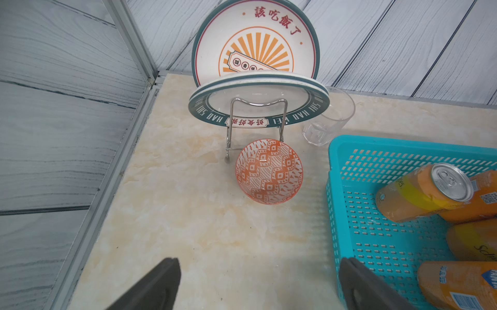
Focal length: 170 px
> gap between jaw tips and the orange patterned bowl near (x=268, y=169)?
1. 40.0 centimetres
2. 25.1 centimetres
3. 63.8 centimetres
2
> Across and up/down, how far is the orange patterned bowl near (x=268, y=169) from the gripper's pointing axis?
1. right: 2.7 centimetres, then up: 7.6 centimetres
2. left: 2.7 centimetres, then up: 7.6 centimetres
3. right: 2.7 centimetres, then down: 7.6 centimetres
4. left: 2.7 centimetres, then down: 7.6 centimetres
3
